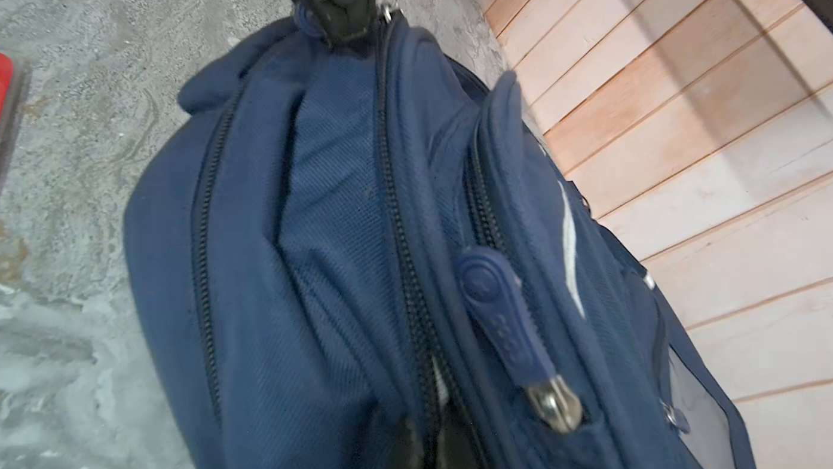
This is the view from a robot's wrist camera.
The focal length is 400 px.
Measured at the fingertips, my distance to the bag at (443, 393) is 16mm.
